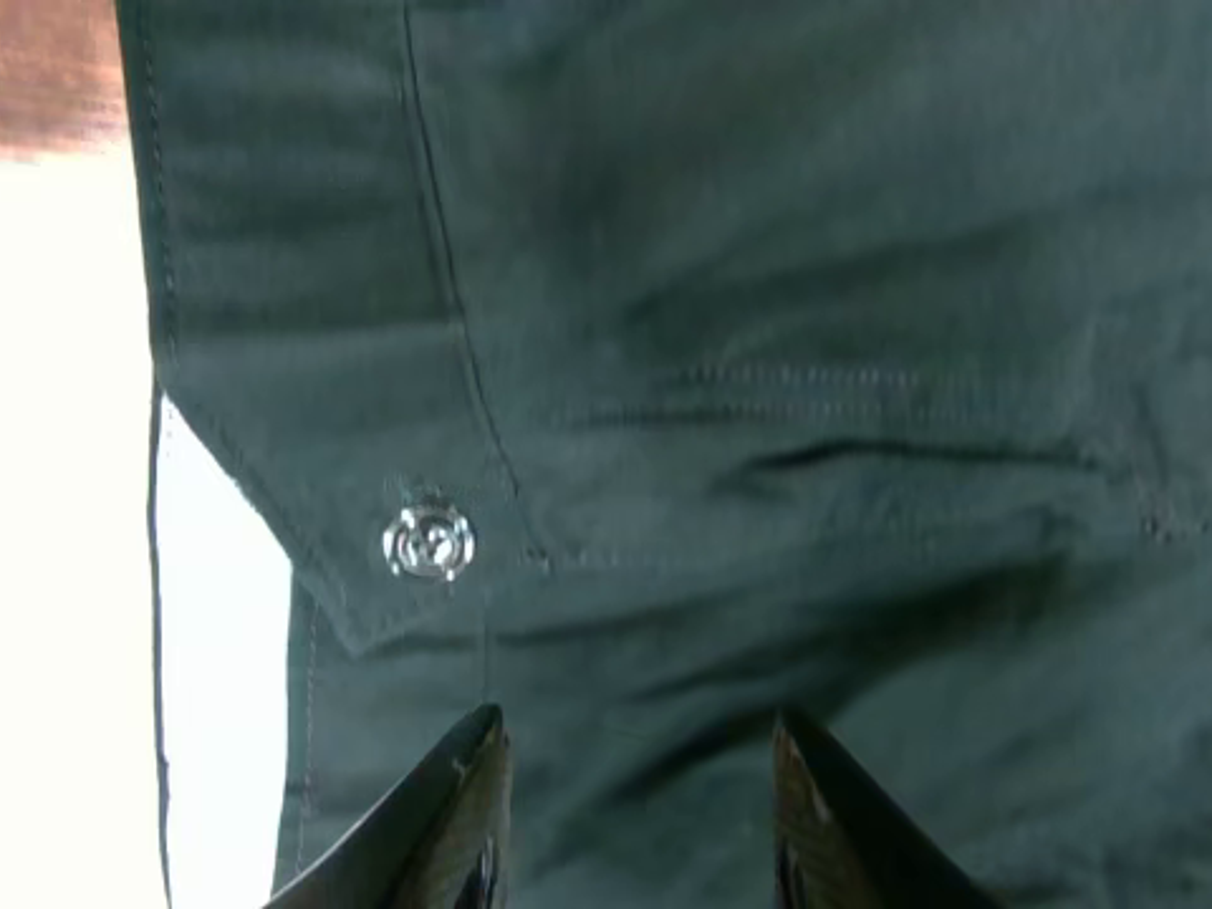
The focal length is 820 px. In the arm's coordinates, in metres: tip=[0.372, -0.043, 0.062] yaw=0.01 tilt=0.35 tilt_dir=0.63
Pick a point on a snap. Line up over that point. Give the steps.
Snap: at (433, 541)
Going straight down, the gripper lands at: (534, 525)
Offset right in the picture ~ -0.021 m
Offset up in the picture ~ -0.001 m
Picture right, in the arm's axes = (cos(yaw), sin(yaw)) = (cos(0.01), sin(0.01)) = (1.000, 0.010)
Picture up, in the arm's axes = (-sin(yaw), cos(yaw)) = (-0.010, 1.000)
Move = offset right * picture right + offset up * picture up = -0.021 * (1.000, 0.010) + (-0.001) * (-0.010, 1.000) = (-0.021, -0.001) m
New position = tip + move = (0.372, -0.043) + (-0.021, -0.001) = (0.351, -0.044) m
Distance to move = sqrt((-0.021)**2 + (-0.001)**2) = 0.021 m
Lined up before the move (within 0.02 m)? 0.021 >= 0.02, so no
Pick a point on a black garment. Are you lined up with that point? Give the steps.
Black garment: at (900, 380)
Going straight down, the gripper lands at: (534, 525)
Offset right in the picture ~ 0.081 m
Offset up in the picture ~ 0.028 m
Picture right, in the arm's axes = (cos(yaw), sin(yaw)) = (cos(0.01), sin(0.01)) = (1.000, 0.010)
Picture up, in the arm's axes = (-sin(yaw), cos(yaw)) = (-0.010, 1.000)
Move = offset right * picture right + offset up * picture up = 0.081 * (1.000, 0.010) + 0.028 * (-0.010, 1.000) = (0.081, 0.029) m
New position = tip + move = (0.372, -0.043) + (0.081, 0.029) = (0.453, -0.014) m
Distance to move = sqrt(0.081**2 + 0.029**2) = 0.086 m
Lined up (within 0.02 m)? 0.086 >= 0.02, so no
